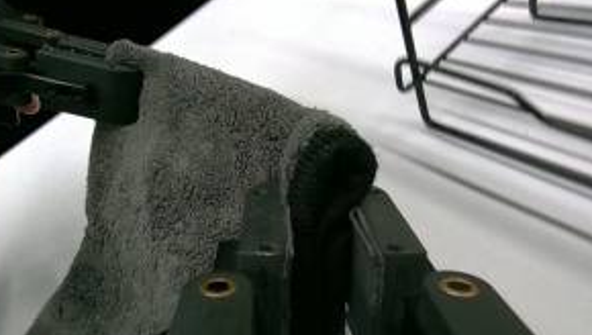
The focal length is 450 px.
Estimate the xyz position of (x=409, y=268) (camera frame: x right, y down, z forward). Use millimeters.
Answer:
(19, 17, 75)

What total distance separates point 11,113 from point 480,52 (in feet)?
0.876

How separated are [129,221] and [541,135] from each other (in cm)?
19.8

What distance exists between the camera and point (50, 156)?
0.394m

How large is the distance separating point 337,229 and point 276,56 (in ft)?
0.973

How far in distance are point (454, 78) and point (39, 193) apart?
1.073ft

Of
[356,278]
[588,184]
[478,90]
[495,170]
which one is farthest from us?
[478,90]

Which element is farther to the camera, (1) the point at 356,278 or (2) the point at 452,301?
(1) the point at 356,278

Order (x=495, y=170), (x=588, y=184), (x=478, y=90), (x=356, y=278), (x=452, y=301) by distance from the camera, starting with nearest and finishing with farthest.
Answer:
(x=452, y=301) < (x=356, y=278) < (x=588, y=184) < (x=495, y=170) < (x=478, y=90)

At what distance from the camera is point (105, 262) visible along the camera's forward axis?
17.4 centimetres

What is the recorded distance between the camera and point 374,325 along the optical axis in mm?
78

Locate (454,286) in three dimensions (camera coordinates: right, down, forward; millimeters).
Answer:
(25, 19, 71)

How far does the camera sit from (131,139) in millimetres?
177

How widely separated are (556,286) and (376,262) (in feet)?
0.445

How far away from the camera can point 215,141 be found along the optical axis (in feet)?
0.485

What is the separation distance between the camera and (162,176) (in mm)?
163

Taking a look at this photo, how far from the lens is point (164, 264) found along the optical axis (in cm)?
15.2

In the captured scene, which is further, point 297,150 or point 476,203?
point 476,203

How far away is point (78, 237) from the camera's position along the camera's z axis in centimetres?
29.9

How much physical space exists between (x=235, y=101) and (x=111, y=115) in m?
0.063

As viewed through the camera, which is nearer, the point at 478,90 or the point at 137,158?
the point at 137,158

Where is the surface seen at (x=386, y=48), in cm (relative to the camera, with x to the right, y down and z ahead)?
(6.4, -8.4, 32.2)

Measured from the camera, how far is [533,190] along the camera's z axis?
0.207 meters
